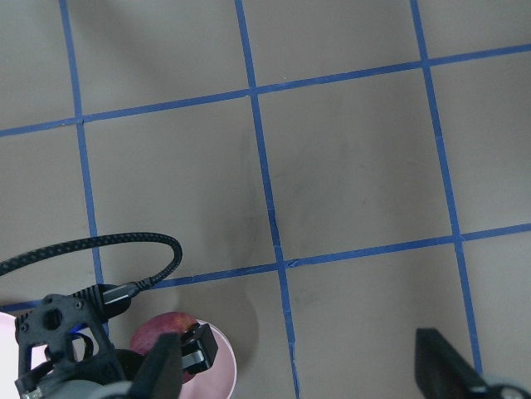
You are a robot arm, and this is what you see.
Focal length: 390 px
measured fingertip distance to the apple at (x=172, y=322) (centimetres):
26
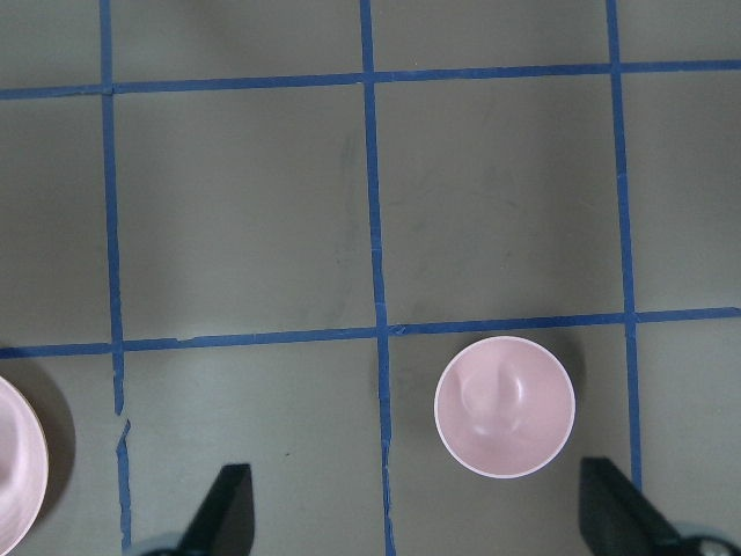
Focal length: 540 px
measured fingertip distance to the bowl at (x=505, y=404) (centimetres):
37
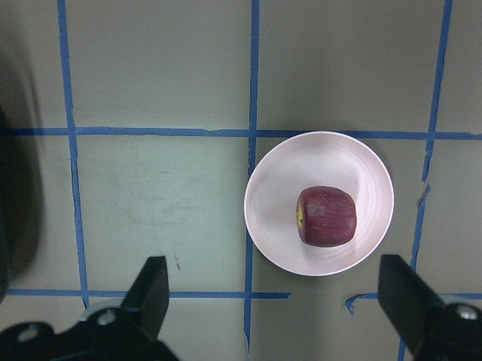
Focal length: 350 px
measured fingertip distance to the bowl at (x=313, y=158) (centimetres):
33
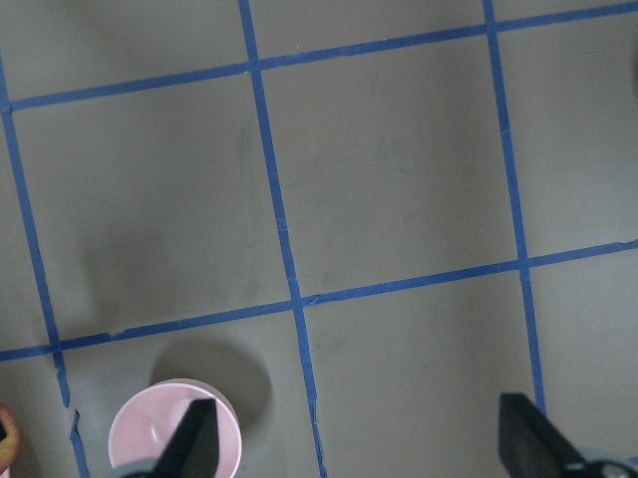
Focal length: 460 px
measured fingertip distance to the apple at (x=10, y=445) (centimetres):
37
